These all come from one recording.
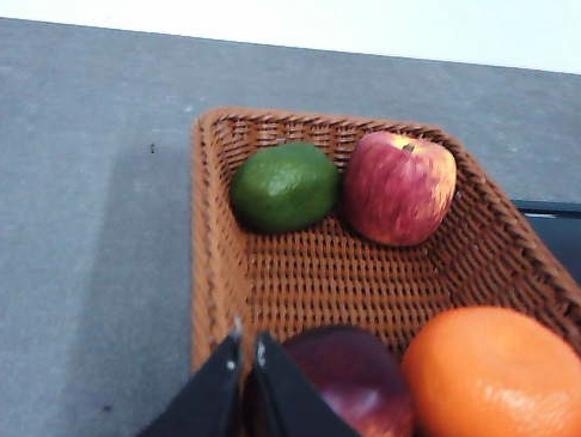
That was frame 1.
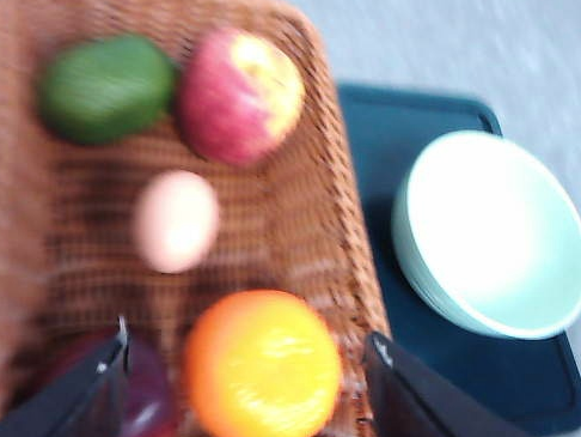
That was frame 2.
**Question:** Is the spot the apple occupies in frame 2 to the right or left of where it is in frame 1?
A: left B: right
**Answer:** A: left

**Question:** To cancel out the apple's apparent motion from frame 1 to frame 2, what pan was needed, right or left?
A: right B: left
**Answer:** B: left

